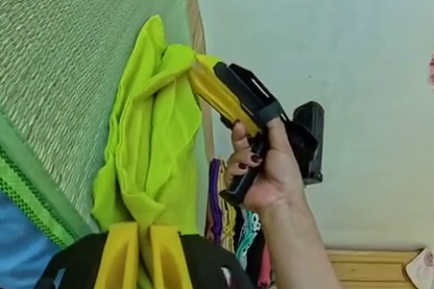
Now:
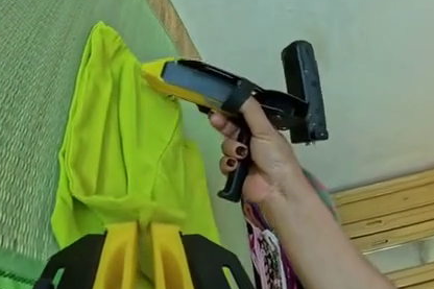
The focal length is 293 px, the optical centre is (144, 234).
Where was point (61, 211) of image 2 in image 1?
[105, 166]
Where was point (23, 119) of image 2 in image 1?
[91, 67]
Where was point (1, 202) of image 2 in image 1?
[59, 132]
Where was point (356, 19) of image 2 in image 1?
[360, 97]
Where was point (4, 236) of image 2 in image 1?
[54, 166]
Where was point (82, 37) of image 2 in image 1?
[141, 22]
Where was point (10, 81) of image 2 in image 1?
[90, 28]
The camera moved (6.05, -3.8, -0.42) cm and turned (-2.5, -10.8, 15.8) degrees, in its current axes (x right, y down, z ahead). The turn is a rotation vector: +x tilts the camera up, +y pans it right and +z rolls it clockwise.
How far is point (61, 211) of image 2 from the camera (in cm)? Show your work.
Match in image 1: (105, 166)
Lens distortion: small
Corrected for the turn = (105, 166) rotated by (2.5, 10.8, -15.8) degrees = (141, 159)
Shift in x = 141 - 61 = 80 px
Pixels from centre = 141 - 144 = -3 px
Depth = (focal length * move right - pixels from centre * move ahead) / shift = (293 * 6.05 - (-3) * (-0.42)) / 80 = (1772.65 - 1.26) / 80 = 1771.39 / 80 = 22.1 cm
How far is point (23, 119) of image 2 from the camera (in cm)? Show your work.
Match in image 1: (91, 67)
Lens distortion: too large to triangulate
Estimated depth ~ 22.0 cm
